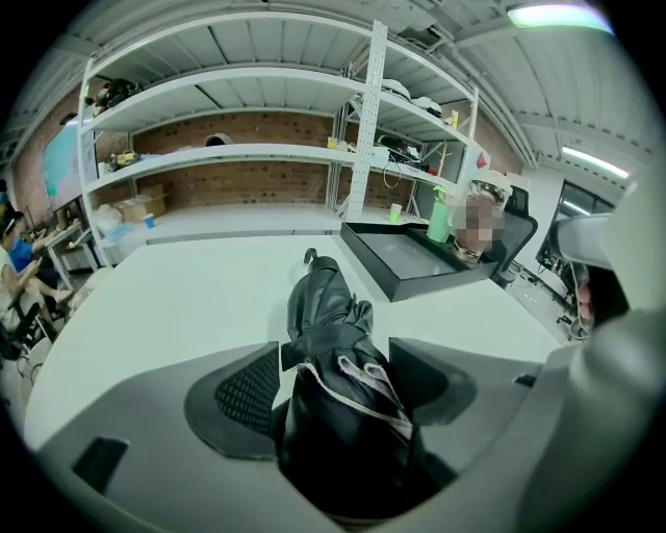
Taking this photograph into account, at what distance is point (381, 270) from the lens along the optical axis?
217 millimetres

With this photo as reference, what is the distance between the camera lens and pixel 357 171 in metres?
0.844

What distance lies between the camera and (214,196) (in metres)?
1.156

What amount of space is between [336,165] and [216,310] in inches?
57.35

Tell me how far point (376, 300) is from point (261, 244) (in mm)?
241

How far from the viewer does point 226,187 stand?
3.801 feet

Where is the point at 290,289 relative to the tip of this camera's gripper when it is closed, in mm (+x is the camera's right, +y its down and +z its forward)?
(-66, -21, 91)

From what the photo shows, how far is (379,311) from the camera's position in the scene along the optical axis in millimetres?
184

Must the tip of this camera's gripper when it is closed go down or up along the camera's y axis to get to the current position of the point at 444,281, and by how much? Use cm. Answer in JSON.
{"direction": "up", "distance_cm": 2.8}

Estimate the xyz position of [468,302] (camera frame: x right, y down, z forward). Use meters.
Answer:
(0.220, 0.061, 0.209)

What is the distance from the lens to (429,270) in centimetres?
27.3

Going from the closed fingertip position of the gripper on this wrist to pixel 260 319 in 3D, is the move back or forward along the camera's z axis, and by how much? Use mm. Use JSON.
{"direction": "forward", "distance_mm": 47}

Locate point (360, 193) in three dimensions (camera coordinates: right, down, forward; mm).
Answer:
(161, -450, 923)

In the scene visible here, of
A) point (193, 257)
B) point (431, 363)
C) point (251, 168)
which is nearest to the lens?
point (431, 363)

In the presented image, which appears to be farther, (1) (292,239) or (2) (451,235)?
(2) (451,235)

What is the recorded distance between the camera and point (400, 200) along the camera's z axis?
171.3 centimetres

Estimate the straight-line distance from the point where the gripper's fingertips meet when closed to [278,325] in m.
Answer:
0.081

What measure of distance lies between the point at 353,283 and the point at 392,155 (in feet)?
3.789

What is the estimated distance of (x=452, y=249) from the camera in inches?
12.34

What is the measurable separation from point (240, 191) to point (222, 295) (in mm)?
1442

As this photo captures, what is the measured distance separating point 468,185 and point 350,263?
0.299m

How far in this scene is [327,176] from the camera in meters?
1.384

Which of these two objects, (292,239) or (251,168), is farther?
(251,168)

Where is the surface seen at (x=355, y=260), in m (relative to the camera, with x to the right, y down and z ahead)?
(0.037, -0.008, 0.281)

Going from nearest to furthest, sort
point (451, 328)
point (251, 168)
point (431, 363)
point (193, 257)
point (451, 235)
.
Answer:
point (431, 363) < point (451, 328) < point (193, 257) < point (451, 235) < point (251, 168)

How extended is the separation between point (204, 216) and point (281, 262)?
1178 mm

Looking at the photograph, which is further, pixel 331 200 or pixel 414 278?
pixel 331 200
